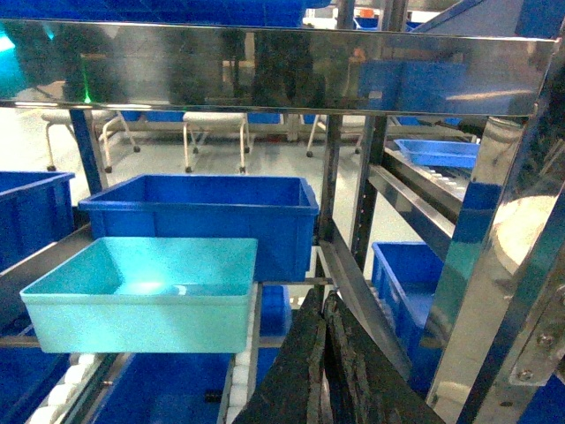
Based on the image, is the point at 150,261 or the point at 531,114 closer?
the point at 531,114

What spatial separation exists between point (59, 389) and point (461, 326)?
0.491 meters

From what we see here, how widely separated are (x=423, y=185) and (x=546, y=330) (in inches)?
16.71

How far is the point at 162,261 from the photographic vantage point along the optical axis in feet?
2.347

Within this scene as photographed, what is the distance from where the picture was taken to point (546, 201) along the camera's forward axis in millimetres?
215

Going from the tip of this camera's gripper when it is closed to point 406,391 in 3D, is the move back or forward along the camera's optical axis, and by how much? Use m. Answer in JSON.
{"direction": "back", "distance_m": 0.035}

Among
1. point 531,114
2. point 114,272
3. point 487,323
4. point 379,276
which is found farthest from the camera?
point 379,276

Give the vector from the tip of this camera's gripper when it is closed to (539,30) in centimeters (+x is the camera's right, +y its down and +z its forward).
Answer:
(12.2, -12.3, 8.9)

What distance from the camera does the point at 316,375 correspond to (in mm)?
69

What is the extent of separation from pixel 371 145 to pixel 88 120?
2.423ft

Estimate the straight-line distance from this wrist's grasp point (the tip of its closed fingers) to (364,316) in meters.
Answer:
0.576

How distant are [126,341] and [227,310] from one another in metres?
0.156

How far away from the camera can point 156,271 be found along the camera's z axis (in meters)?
0.721

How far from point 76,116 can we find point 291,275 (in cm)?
68.7

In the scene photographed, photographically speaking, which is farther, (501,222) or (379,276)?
(379,276)

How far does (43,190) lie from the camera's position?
2.932ft

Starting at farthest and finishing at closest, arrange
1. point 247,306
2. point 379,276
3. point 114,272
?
point 379,276 → point 114,272 → point 247,306

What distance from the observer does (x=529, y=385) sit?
361 millimetres

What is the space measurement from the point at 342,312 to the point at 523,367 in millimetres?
352

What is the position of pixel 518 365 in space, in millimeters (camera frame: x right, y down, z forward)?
(216, 141, 341)

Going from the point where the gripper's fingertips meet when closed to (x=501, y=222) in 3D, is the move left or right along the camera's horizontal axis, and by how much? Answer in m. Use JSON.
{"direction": "right", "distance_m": 0.122}

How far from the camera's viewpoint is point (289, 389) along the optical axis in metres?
0.064

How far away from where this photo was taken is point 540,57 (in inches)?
6.98

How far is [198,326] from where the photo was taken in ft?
1.657

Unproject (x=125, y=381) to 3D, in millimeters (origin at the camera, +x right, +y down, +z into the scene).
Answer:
(-369, 358, 775)

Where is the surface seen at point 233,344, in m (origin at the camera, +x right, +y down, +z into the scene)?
(-0.087, 0.184, 0.520)

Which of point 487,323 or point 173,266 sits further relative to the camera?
point 173,266
